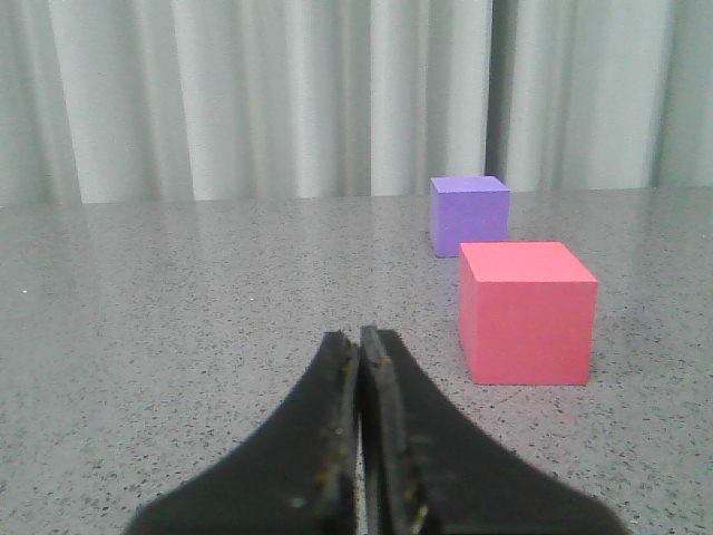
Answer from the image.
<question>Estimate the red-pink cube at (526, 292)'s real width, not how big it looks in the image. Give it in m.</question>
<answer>Approx. 0.076 m.</answer>
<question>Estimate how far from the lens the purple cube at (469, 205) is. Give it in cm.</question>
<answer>Approx. 46.9 cm.</answer>
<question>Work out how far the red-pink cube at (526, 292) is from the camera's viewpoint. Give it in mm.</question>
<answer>Approx. 278 mm.</answer>
